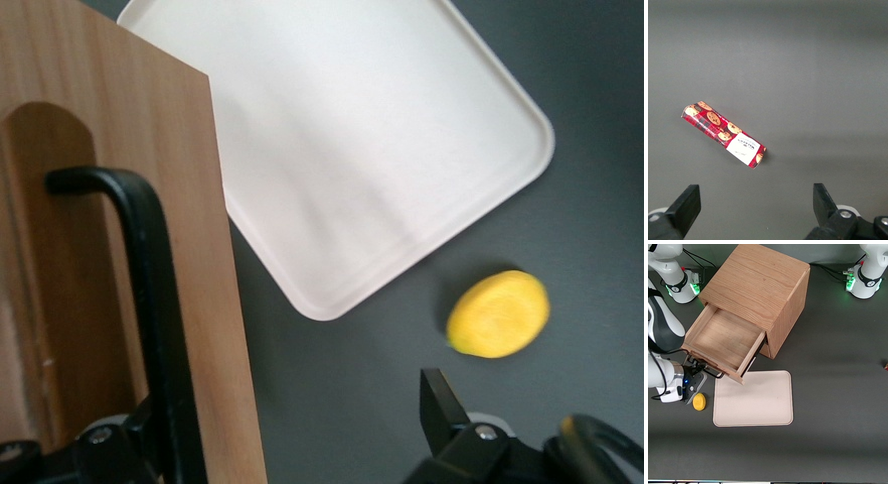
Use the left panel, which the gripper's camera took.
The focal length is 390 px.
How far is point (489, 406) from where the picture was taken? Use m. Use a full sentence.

The estimated depth of point (489, 406) from the camera is 0.349 m.

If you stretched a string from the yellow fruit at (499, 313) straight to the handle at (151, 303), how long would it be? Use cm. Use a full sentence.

The straight-line distance between the yellow fruit at (499, 313) and the handle at (151, 303) is 26.8 cm.

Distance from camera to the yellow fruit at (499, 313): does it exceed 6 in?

Yes.

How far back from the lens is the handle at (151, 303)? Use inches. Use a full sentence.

The handle at (151, 303) appears at a camera distance of 4.2 in.

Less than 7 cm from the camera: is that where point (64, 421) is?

No.

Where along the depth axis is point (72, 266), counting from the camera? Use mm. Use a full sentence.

The depth of point (72, 266) is 127 mm.

